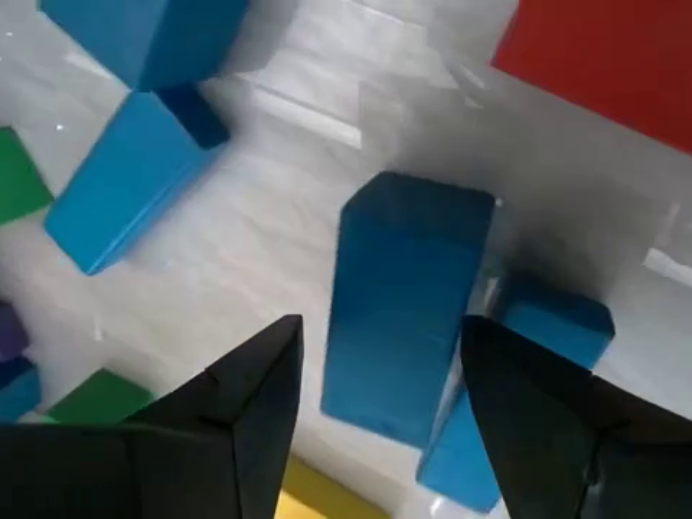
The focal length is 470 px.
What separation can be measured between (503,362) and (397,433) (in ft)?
0.12

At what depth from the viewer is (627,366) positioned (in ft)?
0.39

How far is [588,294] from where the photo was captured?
114mm

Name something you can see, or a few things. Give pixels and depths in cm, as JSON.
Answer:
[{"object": "red block", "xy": [652, 65], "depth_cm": 8.5}, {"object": "upright blue block", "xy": [400, 317], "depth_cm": 9.8}]

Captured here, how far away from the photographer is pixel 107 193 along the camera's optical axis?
13.9cm

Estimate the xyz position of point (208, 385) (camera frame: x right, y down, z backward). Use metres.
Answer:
(-0.022, 0.020, -0.072)

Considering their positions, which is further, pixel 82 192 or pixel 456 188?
pixel 82 192

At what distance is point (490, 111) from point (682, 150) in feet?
0.12

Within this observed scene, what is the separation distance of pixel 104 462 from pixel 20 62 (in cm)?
16.5

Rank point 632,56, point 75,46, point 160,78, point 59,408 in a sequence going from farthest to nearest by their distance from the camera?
point 59,408
point 75,46
point 160,78
point 632,56

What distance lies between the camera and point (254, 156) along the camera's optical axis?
0.13 meters

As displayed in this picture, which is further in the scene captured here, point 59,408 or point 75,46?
point 59,408

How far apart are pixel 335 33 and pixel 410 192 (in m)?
0.04

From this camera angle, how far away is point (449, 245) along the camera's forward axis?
0.291 feet

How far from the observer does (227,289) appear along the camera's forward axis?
16.0 cm

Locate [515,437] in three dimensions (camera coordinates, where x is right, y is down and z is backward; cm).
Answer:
(3.1, 3.2, -8.4)

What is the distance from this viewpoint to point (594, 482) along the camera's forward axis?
6.2 cm

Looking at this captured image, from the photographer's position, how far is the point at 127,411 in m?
0.19
